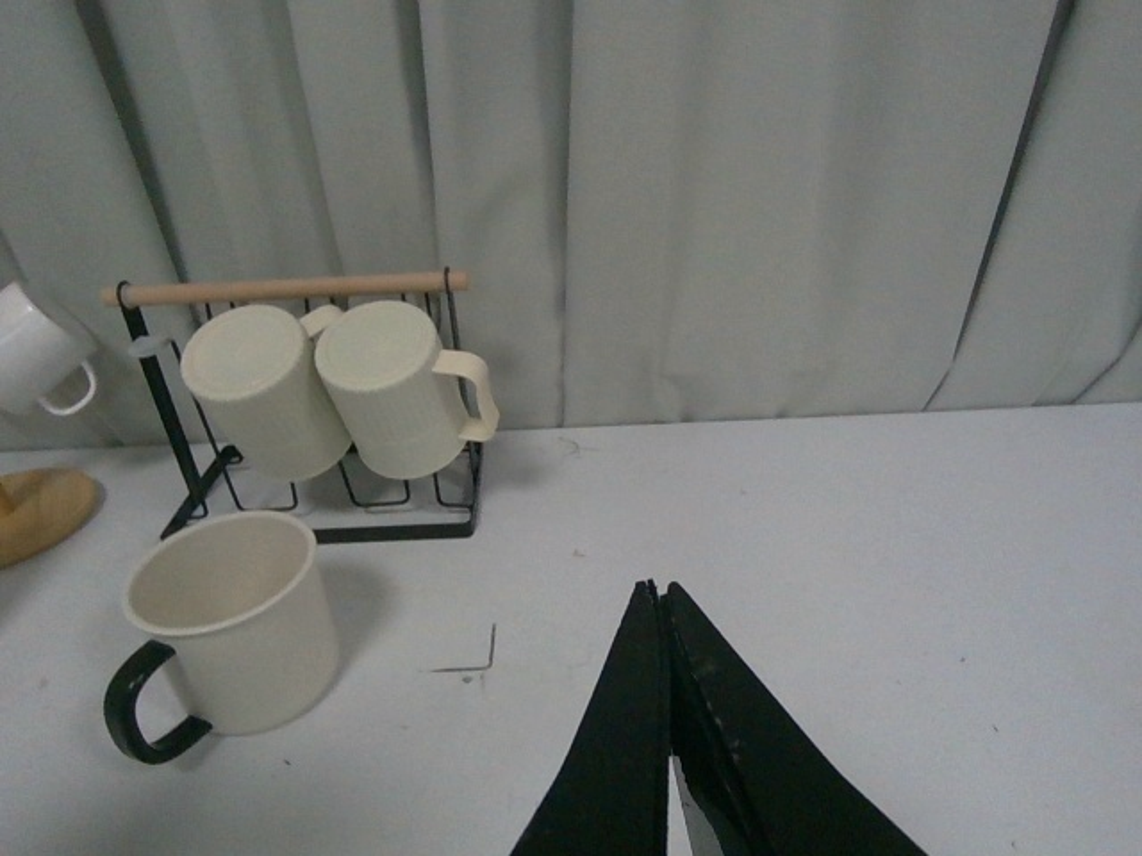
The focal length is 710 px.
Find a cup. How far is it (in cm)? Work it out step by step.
Pixel: (227, 601)
Opposite edges: (179, 533), (243, 734)
Size in pixels = √((243 - 179)² + (734 - 533)²) = 211 px
True size ≈ 11.2 cm
Depth = focal length × true size / size in pixels = 710 × 11.2 / 211 = 37.7 cm
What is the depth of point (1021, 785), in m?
0.35
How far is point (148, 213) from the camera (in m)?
0.51
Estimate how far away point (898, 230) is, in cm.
53.2
